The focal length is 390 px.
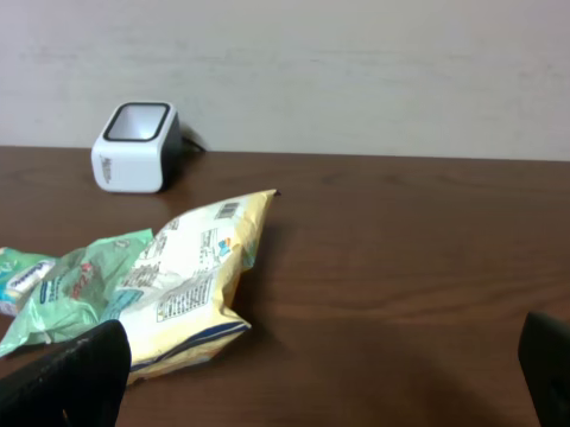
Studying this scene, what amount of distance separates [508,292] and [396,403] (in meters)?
0.16

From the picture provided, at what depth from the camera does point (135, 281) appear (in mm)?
309

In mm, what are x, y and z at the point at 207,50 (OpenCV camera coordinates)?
(-109, -231, 552)

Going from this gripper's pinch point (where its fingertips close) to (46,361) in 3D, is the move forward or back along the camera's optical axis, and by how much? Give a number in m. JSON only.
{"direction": "back", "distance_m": 0.020}

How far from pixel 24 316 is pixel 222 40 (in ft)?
1.36

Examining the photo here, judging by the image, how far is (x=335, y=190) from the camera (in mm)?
506

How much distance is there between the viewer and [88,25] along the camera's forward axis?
1.817 ft

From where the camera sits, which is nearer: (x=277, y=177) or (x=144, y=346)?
(x=144, y=346)

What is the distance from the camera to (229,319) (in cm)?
23.7

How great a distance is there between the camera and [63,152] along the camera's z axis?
0.64 meters

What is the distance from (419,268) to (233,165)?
1.061ft

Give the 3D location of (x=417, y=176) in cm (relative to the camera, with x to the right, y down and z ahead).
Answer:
(18.8, -5.3, 53.3)

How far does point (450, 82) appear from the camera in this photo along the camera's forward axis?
0.53 metres

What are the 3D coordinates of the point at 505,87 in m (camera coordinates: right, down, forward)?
(0.317, -0.182, 0.526)

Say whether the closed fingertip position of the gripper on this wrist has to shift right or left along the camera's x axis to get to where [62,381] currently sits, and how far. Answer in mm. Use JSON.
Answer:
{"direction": "left", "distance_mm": 48}

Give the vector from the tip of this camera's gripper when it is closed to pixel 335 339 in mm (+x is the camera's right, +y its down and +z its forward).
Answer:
(32, 64, 203)

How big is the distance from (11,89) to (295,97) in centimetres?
43.3

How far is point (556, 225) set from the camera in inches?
16.44

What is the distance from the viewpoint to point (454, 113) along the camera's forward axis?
0.55 metres

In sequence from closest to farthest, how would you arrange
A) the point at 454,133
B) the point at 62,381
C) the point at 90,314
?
the point at 62,381 → the point at 90,314 → the point at 454,133

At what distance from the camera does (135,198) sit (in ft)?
1.65

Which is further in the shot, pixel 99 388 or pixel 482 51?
pixel 482 51

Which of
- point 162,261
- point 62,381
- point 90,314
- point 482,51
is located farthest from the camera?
point 482,51

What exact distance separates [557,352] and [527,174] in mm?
545

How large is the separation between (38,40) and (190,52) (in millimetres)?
218

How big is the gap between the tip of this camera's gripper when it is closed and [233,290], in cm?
19.4

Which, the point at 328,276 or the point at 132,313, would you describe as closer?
the point at 132,313
